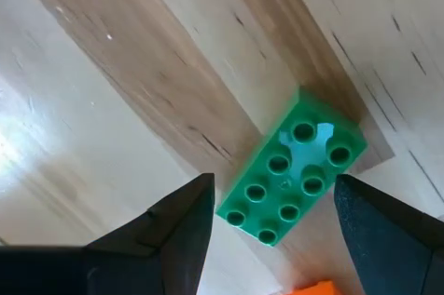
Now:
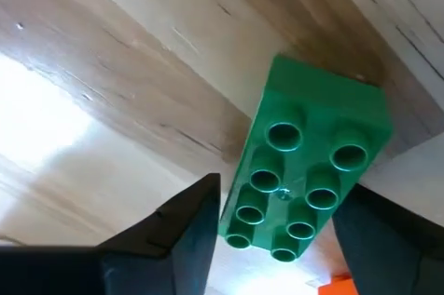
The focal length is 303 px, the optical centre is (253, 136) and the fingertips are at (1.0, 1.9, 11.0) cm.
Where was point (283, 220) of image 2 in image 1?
[273, 204]
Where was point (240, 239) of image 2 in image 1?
[238, 216]
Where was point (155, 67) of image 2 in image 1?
[202, 83]
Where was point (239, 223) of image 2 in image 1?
[241, 202]
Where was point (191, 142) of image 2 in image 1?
[209, 146]
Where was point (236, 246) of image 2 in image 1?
[232, 222]
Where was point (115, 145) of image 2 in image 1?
[145, 140]
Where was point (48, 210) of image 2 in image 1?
[47, 198]
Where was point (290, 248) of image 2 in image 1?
[274, 230]
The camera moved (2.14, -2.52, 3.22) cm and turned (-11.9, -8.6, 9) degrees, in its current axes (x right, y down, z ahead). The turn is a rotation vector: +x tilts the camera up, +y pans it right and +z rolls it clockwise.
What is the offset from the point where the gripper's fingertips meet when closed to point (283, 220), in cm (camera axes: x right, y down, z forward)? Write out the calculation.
Same point in image 1: (273, 204)
Lens distortion: small
Without the rotation = (273, 204) rotated by (11.9, 8.6, -9) degrees = (324, 133)
Parallax in y = 133 - 220 = -87 px
Pixels from centre = 133 - 136 = -3 px
Depth = (focal length × move down - pixels from centre × move ahead) / parallax = (303 × (-2.52) - (-3) × 3.22) / (-87) = (-763.56 - (-9.66)) / (-87) = -753.9 / (-87) = 8.7 cm
Right of the camera = (x - centre x) × depth / focal length = (283 - 253) × 8.7 / 303 = 0.9 cm
Down from the camera = (y - centre y) × depth / focal length = (220 - 136) × 8.7 / 303 = 2.4 cm
Offset = (right, down, depth) - fingertips = (0.9, 2.4, 8.7) - (1.0, 1.9, 11.0) = (-0.1, 0.5, -2.3) cm
Would the fingertips close on that exact spot? yes
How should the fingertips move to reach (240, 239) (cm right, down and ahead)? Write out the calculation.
Same point in image 1: (238, 216)
Lens distortion: small
Without the rotation = (238, 216) rotated by (11.9, 8.6, -9) degrees = (291, 150)
Parallax in y = 150 - 239 = -89 px
Pixels from centre = 150 - 136 = 14 px
Depth = (focal length × move down - pixels from centre × move ahead) / parallax = (303 × (-2.52) - 14 × 3.22) / (-89) = (-763.56 - 45.08) / (-89) = -808.64 / (-89) = 9.1 cm
Right of the camera = (x - centre x) × depth / focal length = (240 - 253) × 9.1 / 303 = -0.4 cm
Down from the camera = (y - centre y) × depth / focal length = (239 - 136) × 9.1 / 303 = 3.1 cm
Offset = (right, down, depth) - fingertips = (-0.4, 3.1, 9.1) - (1.0, 1.9, 11.0) = (-1.4, 1.2, -1.9) cm
Would the fingertips close on that exact spot? yes
